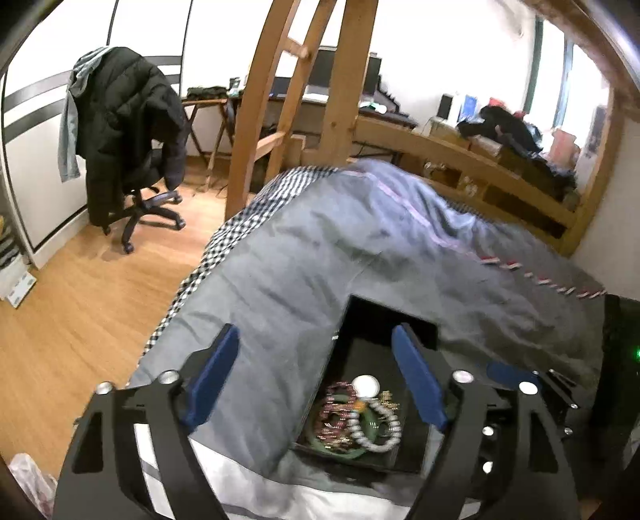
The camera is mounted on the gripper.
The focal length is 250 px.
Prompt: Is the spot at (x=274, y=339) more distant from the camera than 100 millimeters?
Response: Yes.

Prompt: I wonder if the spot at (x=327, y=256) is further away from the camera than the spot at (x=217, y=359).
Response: Yes.

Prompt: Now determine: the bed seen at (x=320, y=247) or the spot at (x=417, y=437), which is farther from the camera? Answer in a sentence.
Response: Comparing the spot at (x=417, y=437) and the bed seen at (x=320, y=247), the more distant object is the bed seen at (x=320, y=247).

